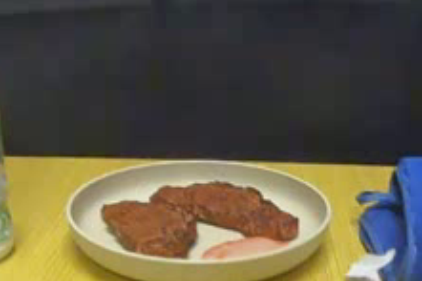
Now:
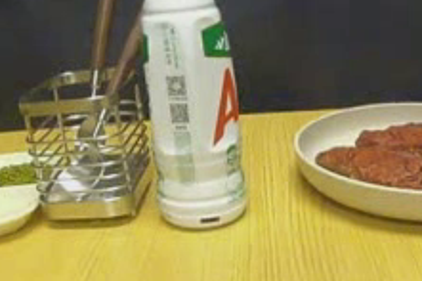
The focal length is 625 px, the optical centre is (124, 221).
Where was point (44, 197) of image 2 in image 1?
out of view
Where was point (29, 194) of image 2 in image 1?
out of view
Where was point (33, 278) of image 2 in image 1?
out of view
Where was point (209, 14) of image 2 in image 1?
out of view
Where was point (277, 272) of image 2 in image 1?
out of view
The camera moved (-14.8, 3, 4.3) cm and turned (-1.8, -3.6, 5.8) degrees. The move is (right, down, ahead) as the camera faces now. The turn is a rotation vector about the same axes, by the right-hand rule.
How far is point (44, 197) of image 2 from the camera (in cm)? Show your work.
Match in image 1: out of view, so can't triangulate
Depth ~ 47.9 cm
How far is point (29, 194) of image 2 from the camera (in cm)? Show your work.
Match in image 1: out of view, so can't triangulate
Depth ~ 49.9 cm
